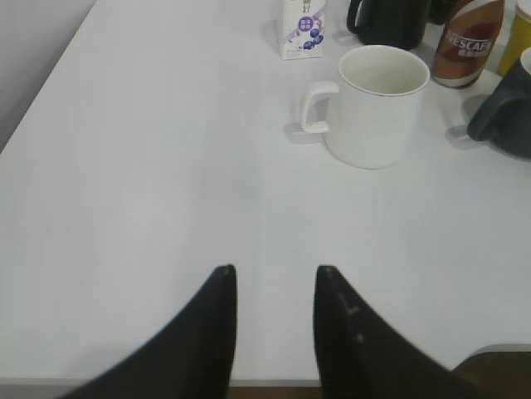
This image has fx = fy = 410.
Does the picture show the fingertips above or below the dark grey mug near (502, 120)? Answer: In the picture, the fingertips are below the dark grey mug near (502, 120).
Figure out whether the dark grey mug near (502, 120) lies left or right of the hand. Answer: The answer is right.
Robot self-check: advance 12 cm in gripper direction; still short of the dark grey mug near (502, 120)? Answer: Yes
